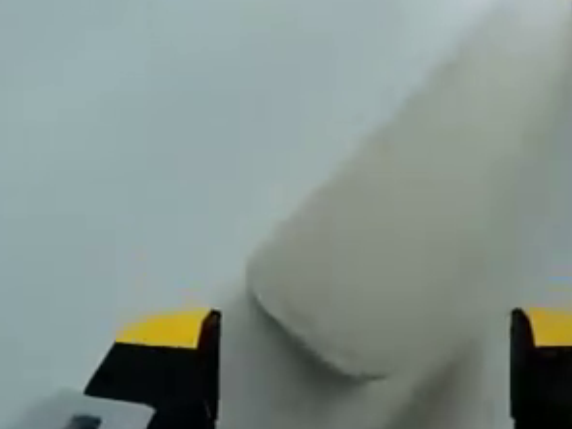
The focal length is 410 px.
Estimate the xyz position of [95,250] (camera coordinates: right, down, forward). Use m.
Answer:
(-0.076, 0.017, 0.150)

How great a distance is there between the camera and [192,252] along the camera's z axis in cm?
15.1

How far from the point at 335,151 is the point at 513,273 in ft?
0.29

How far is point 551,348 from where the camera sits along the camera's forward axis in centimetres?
8.5

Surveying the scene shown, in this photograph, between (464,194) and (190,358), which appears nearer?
(190,358)

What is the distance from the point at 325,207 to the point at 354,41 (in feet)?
0.31

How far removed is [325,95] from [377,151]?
41 millimetres

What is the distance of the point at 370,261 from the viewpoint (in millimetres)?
132

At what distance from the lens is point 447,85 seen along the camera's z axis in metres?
0.16

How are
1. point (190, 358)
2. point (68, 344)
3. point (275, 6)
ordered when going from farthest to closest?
point (275, 6)
point (68, 344)
point (190, 358)

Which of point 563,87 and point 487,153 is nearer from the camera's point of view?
point 487,153

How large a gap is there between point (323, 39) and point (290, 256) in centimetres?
11.2

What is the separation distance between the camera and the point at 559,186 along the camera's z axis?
6.29 inches

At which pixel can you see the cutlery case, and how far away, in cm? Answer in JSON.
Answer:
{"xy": [424, 182], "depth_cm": 14.5}

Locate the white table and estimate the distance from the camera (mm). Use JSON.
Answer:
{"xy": [68, 140], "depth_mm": 166}

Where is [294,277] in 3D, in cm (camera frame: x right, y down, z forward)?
(0.2, 2.0, 13.1)

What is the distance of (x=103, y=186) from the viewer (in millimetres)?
159

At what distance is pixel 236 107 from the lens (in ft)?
0.56

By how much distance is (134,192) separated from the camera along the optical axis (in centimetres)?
15.9
